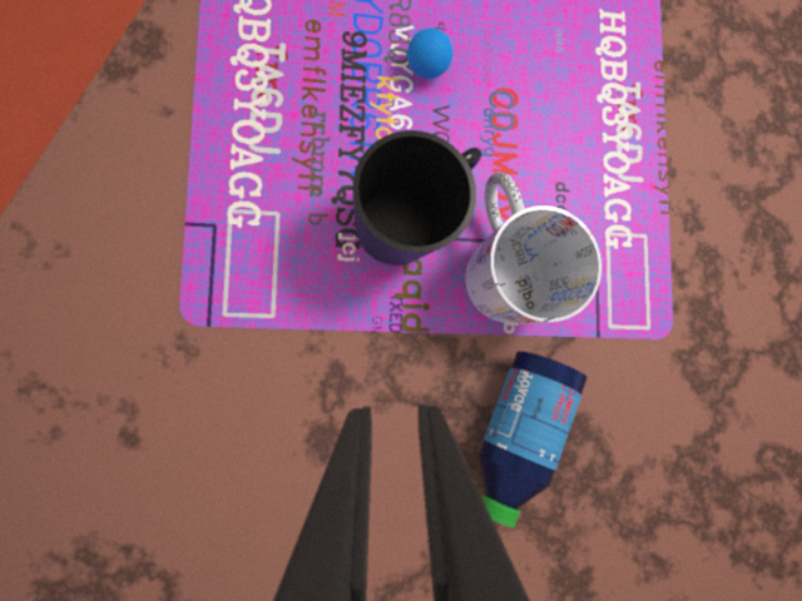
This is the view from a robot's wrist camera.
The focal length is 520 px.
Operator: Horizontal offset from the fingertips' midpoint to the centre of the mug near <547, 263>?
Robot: 6.6 in
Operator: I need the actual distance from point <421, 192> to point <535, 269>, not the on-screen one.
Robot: 4.8 in
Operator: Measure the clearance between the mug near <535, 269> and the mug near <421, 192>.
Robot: 0.6 in
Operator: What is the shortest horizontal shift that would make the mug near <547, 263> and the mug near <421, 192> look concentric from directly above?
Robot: 4.3 in
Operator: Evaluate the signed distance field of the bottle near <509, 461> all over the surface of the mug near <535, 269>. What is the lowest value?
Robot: 0.9 in
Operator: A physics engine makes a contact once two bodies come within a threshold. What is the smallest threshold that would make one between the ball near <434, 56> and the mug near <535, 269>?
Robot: 4.1 in
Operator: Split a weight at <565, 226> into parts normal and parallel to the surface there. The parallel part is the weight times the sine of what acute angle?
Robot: 89 degrees
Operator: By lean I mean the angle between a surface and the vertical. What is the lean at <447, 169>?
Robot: 5 degrees
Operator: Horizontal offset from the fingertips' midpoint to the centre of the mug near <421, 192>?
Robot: 5.2 in
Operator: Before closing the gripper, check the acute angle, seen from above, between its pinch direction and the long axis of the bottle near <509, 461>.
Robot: 66 degrees
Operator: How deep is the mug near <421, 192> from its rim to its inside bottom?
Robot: 3.7 in
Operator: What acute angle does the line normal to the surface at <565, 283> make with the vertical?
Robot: 86 degrees
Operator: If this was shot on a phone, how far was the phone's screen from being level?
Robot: 11 degrees
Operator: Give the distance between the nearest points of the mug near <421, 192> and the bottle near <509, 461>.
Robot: 4.2 in
